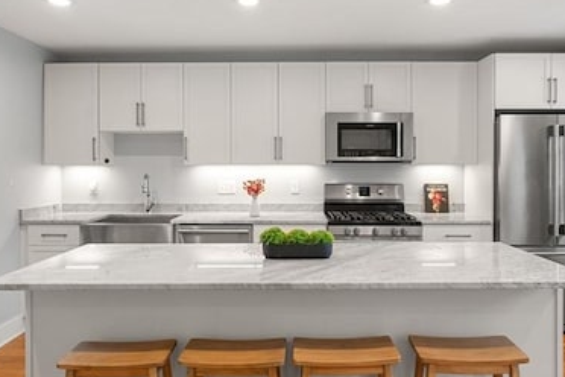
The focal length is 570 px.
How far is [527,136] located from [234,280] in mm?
3336

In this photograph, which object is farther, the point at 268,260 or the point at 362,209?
the point at 362,209

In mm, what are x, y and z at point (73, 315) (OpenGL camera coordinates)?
(-908, -552, -2495)

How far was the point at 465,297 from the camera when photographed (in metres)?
2.47

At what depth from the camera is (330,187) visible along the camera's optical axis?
5.40m

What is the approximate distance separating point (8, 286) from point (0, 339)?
8.31ft

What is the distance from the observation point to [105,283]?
2235mm

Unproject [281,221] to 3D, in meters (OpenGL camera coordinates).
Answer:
(0.00, -0.28, -4.83)

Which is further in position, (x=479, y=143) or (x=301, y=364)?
(x=479, y=143)

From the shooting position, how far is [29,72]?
491 cm

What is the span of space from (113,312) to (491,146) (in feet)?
11.4

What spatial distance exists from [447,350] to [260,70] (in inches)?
135

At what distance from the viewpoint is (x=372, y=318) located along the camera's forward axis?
2.47 metres

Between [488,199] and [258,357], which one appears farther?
[488,199]

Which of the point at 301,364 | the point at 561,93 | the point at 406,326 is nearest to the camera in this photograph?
the point at 301,364

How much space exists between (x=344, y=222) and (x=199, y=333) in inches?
97.9

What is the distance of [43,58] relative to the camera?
17.0ft

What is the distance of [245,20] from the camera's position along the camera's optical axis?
4.15m

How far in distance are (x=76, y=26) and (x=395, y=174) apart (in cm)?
307

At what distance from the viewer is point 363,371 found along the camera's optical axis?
6.97ft

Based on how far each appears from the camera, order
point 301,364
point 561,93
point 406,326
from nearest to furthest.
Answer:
1. point 301,364
2. point 406,326
3. point 561,93

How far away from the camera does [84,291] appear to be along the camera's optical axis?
2439 mm

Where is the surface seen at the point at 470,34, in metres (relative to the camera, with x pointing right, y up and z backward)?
(1.53, 1.26, -4.57)
